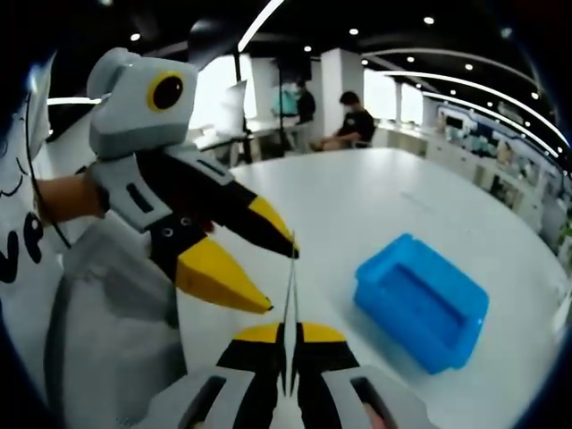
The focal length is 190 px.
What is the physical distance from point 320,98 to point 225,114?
131.30 inches

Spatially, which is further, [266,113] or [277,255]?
[266,113]

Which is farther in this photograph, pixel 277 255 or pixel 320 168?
pixel 320 168

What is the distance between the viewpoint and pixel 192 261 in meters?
0.076

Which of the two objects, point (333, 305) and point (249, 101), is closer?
point (333, 305)

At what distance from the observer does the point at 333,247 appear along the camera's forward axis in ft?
1.010

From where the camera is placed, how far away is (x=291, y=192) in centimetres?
48.0

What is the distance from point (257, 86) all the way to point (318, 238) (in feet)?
12.615

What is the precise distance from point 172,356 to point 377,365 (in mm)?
242

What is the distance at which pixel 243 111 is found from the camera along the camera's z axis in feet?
2.041

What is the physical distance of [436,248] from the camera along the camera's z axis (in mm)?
282

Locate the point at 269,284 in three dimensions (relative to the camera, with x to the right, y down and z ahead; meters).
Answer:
(-0.026, 0.079, 0.253)

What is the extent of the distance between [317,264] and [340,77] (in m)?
3.553

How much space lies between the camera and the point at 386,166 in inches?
25.83

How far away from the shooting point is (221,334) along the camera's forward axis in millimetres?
190

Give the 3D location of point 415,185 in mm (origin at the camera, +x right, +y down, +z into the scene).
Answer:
(419, -141, 514)

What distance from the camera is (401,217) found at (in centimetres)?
36.8

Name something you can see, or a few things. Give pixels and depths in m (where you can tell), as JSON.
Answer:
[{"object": "metal tweezers", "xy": [290, 286]}, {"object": "blue container", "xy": [421, 300], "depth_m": 0.201}]
